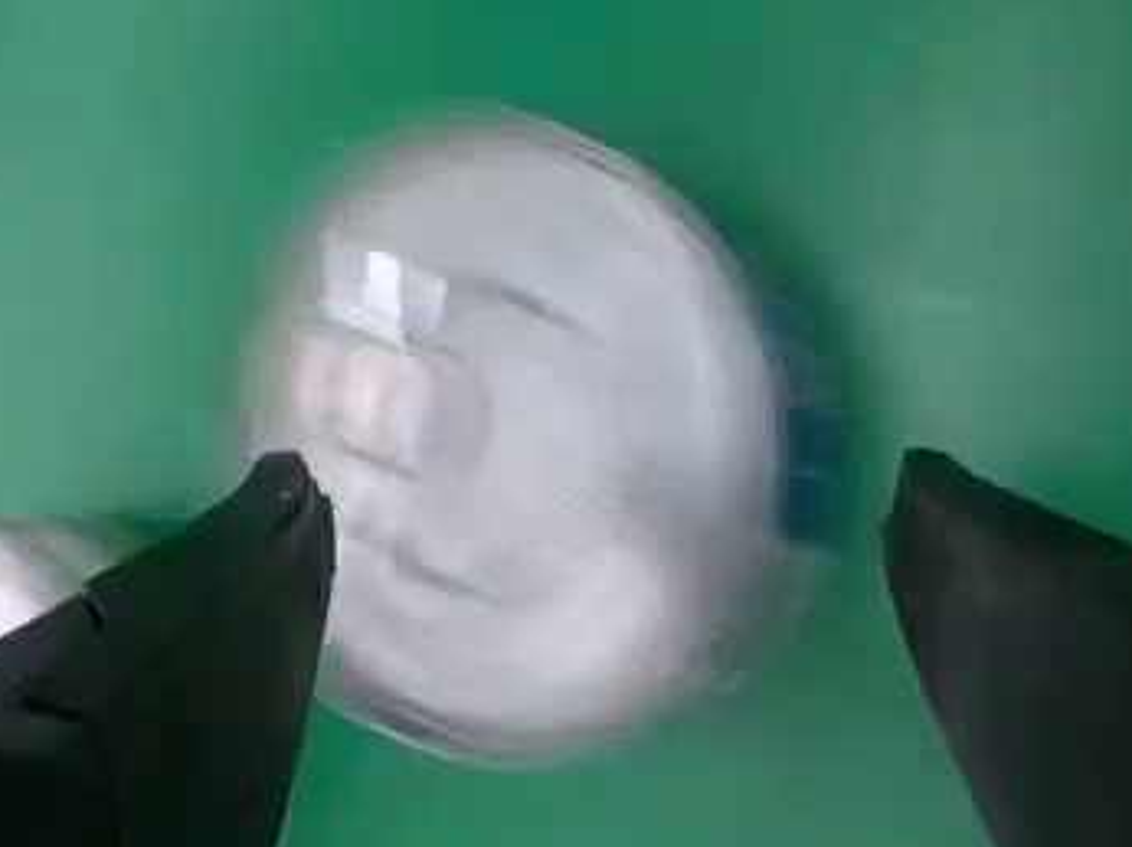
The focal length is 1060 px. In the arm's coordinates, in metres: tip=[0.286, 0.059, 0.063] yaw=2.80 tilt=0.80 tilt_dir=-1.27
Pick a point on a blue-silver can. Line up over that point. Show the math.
Blue-silver can: at (518, 479)
Going straight down, the gripper lands at: (722, 530)
Error right in the image ≈ -0.027 m
Error up in the image ≈ 0.008 m
Image right, in the arm's axes = (cos(yaw), sin(yaw)) = (cos(2.80), sin(2.80)) = (-0.942, 0.335)
Image up, in the arm's axes = (-sin(yaw), cos(yaw)) = (-0.335, -0.942)
Move = error right × image right + error up × image up = -0.027 × (-0.942, 0.335) + 0.008 × (-0.335, -0.942) = (0.023, -0.017) m
Target = tip + move = (0.286, 0.059) + (0.023, -0.017) = (0.309, 0.042) m
Distance to move = √(0.023² + (-0.017)²) = 0.029 m
Lined up already (within 0.02 m)? 0.029 ≥ 0.02, so no
